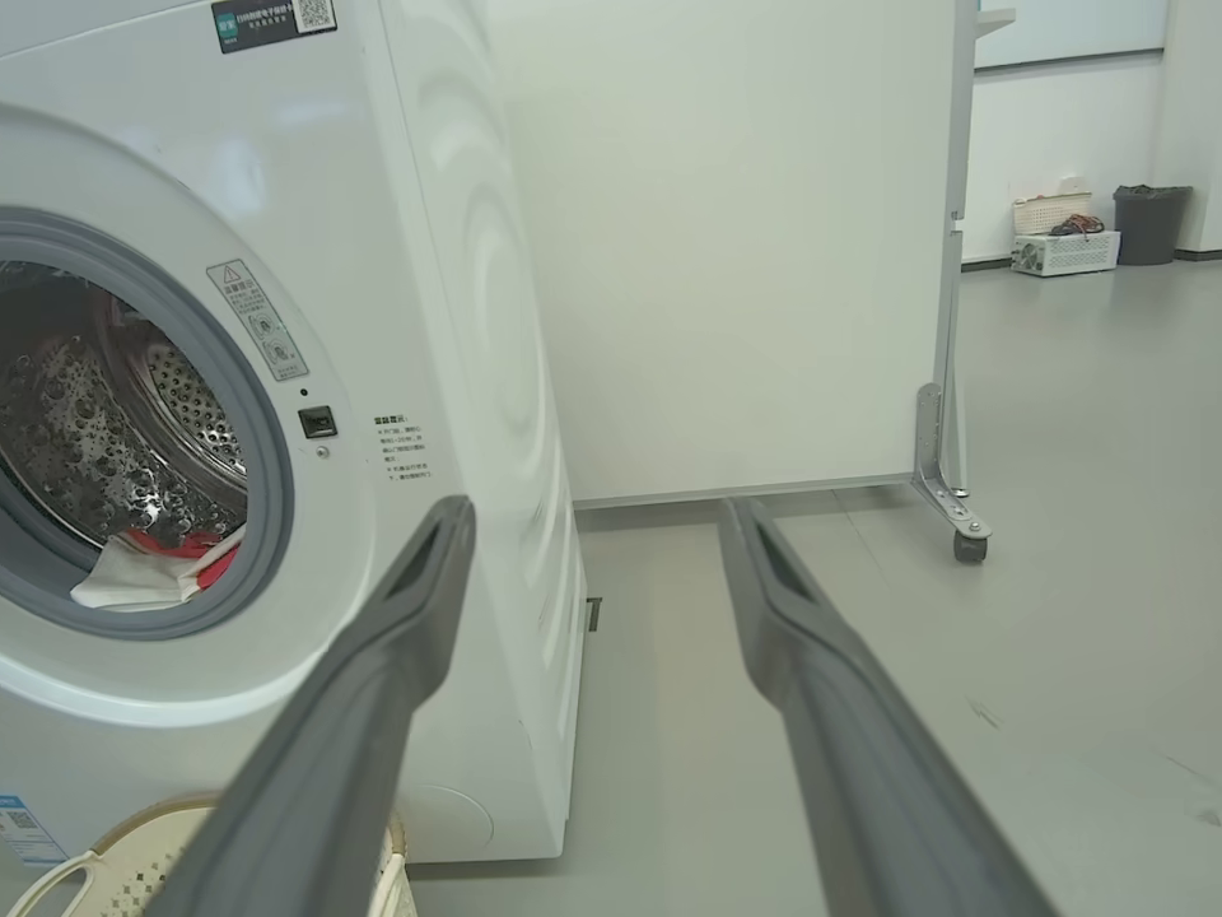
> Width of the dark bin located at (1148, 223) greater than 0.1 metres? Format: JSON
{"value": true}
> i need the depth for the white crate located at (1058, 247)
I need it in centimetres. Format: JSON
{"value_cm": 237.9}
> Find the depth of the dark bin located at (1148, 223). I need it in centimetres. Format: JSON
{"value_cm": 225.2}
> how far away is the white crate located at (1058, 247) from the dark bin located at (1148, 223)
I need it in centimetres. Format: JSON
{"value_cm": 29.6}
